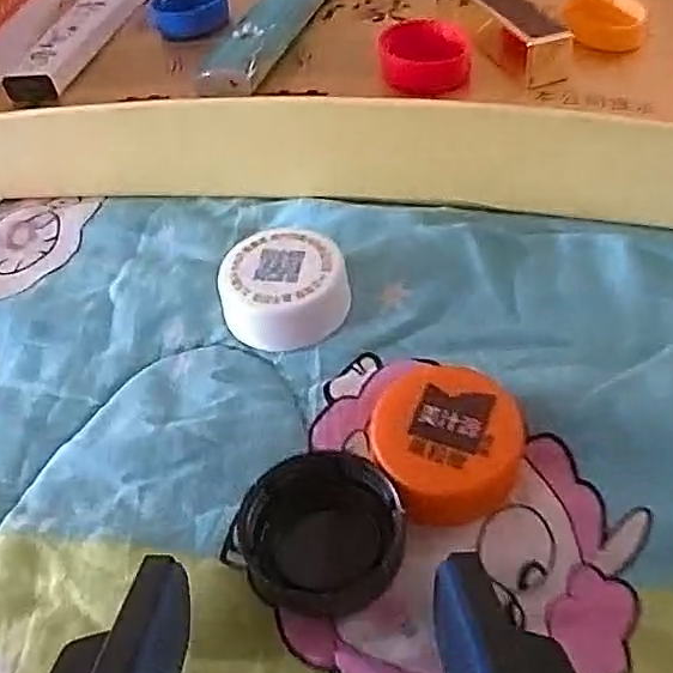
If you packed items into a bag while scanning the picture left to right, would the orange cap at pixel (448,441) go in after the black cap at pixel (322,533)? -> yes
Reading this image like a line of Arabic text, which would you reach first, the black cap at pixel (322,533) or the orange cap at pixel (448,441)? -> the orange cap
